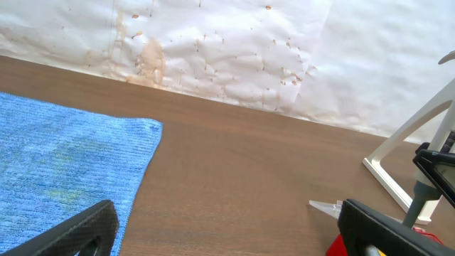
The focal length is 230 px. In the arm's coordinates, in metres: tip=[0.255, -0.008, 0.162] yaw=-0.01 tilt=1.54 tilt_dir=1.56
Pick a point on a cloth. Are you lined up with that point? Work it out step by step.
Cloth: at (76, 153)
Where the gripper would land if lowered vertically: below the picture
Error right in the picture ≈ -0.186 m
Error up in the picture ≈ 0.188 m
Picture right, in the arm's axes = (cos(yaw), sin(yaw)) = (cos(-0.01), sin(-0.01)) = (1.000, -0.010)
Picture up, in the arm's axes = (-sin(yaw), cos(yaw)) = (0.010, 1.000)
Move = error right × picture right + error up × picture up = -0.186 × (1.000, -0.010) + 0.188 × (0.010, 1.000) = (-0.184, 0.190) m
Goal = tip + move = (0.255, -0.008) + (-0.184, 0.190) = (0.071, 0.182) m
Distance to move = √((-0.184)² + 0.190²) = 0.264 m
Lined up (within 0.02 m)? 0.264 ≥ 0.02, so no
